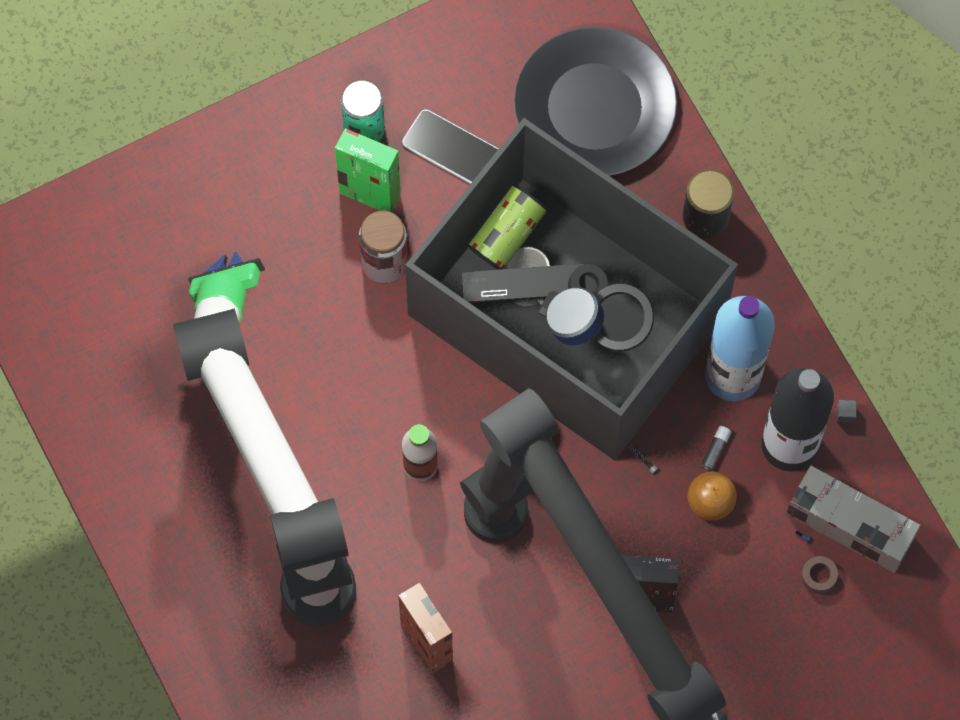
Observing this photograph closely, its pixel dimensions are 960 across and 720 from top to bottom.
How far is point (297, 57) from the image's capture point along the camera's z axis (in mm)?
6233

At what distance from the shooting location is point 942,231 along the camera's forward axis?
20.073ft

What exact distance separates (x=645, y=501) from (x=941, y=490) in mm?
1124

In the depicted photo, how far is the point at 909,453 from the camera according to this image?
235.18 inches

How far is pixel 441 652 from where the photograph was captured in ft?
15.802

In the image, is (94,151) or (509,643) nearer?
(509,643)

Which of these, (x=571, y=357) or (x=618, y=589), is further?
(x=571, y=357)

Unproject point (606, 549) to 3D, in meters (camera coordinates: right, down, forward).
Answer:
(0.174, 0.260, 4.464)

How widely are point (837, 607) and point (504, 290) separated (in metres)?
0.700

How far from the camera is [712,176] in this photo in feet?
16.580

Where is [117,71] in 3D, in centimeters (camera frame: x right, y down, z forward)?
(-69.3, -55.2, 622.2)

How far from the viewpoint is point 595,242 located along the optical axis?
16.836ft

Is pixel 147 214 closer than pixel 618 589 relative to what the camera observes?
No

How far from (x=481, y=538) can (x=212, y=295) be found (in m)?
0.558

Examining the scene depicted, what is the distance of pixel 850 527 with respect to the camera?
4.910 metres

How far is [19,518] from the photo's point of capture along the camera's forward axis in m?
5.928

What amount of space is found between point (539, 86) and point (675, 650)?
1119 mm

